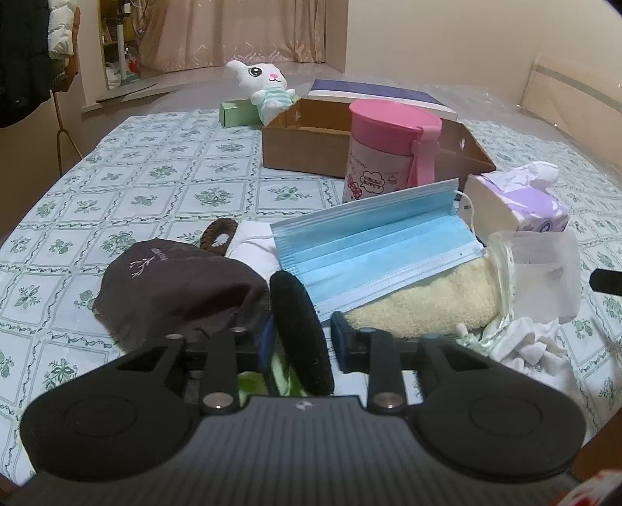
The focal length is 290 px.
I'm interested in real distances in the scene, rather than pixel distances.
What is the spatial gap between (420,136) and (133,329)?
0.268m

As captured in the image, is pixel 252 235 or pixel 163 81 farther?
pixel 163 81

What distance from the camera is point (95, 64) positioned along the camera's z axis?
1.137 meters

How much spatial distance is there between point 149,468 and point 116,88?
1964 millimetres

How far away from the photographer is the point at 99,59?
3.793ft

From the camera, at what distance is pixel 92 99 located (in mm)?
1203

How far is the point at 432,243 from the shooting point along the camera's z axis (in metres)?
0.236

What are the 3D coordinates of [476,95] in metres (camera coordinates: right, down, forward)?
(0.890, -0.775, 1.150)

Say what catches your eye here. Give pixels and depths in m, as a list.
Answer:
- pink-lidded container (389, 152): 0.235 m
- white plush bunny (264, 86): 0.522 m
- blue face mask (377, 249): 0.239 m
- dark brown cloth pouch (175, 288): 0.185 m
- open cardboard box (311, 144): 0.380 m
- cream towel (424, 308): 0.209 m

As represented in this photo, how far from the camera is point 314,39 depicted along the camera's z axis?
1655 mm

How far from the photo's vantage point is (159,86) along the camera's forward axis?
4.186ft

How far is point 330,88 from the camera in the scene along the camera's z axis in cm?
65.9

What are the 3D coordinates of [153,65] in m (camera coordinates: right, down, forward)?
(-1.143, -1.380, 1.671)

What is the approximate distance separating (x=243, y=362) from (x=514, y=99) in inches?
82.56

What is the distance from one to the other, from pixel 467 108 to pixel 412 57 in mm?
561

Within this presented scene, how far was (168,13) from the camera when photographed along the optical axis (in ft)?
4.666

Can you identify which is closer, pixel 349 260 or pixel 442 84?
pixel 349 260

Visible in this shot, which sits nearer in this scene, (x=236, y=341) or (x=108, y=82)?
(x=236, y=341)
